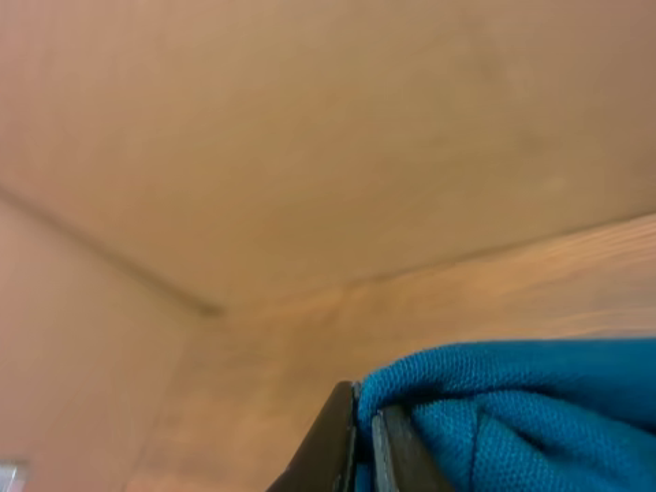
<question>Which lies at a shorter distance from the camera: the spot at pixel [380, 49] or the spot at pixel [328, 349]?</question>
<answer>The spot at pixel [380, 49]</answer>
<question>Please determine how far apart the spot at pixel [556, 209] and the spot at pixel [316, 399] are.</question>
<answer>About 47.7 cm</answer>
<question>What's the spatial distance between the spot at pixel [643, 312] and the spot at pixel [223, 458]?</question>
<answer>About 71.4 cm</answer>
